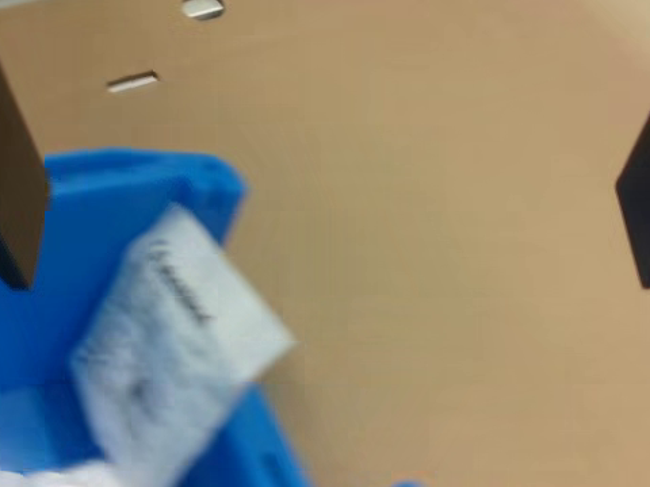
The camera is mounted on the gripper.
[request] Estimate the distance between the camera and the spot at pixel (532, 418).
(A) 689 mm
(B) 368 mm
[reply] B
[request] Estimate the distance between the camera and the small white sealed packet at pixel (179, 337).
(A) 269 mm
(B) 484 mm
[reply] A
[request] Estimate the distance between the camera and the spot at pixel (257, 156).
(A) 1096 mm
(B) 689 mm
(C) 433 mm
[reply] C
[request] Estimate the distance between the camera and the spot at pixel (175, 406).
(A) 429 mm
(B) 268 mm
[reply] B
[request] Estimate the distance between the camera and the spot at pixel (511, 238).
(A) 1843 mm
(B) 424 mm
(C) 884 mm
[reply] B
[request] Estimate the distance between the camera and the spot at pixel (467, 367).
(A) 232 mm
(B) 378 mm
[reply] B
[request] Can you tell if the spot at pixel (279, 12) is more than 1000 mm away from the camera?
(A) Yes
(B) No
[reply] B
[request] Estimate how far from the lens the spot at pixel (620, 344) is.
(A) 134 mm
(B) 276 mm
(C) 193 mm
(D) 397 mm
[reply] D
